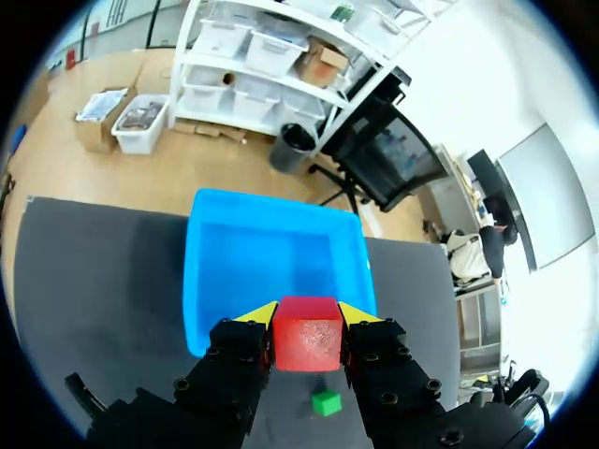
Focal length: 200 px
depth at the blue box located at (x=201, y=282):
21.1 centimetres.
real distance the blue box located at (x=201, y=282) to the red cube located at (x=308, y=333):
18.1 centimetres.
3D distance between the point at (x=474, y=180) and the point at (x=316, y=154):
244.7 centimetres.
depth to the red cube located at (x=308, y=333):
8.6 centimetres.
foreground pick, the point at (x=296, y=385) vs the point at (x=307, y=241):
The point at (x=296, y=385).
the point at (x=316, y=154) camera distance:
155.9 centimetres.
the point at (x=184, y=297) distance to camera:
14.3 centimetres.
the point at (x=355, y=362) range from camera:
6.7 centimetres.
